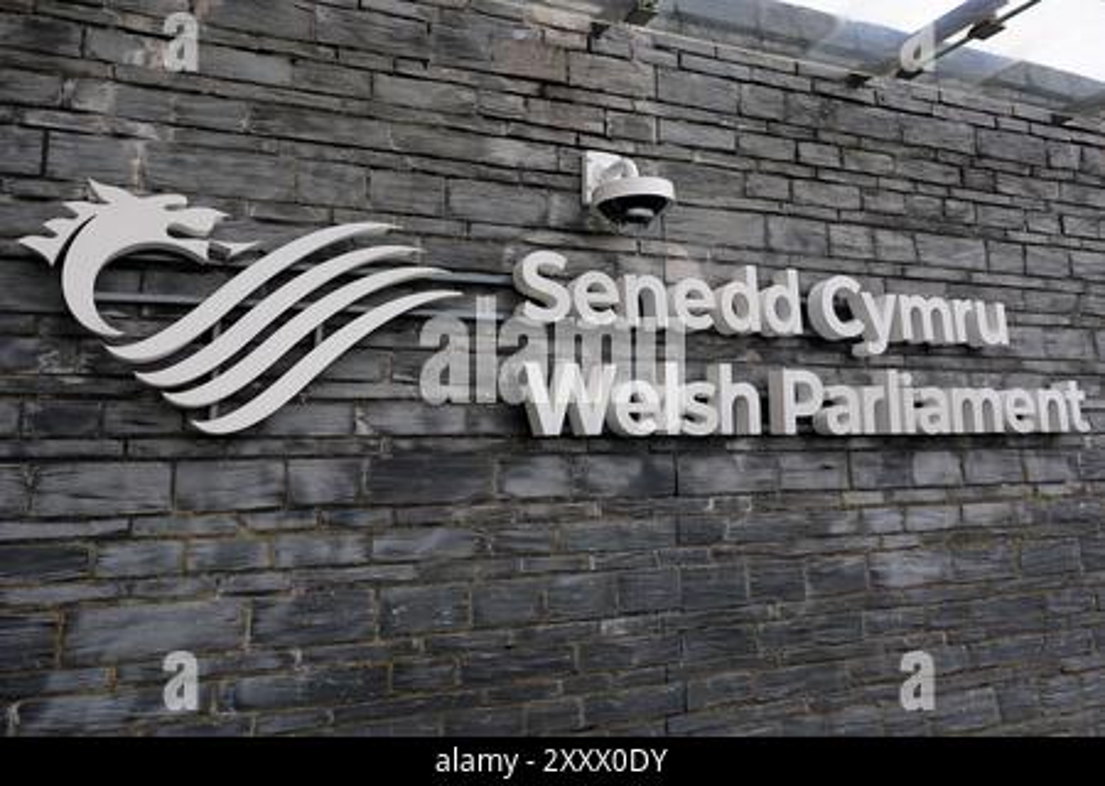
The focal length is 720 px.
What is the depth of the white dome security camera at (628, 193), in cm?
251.4
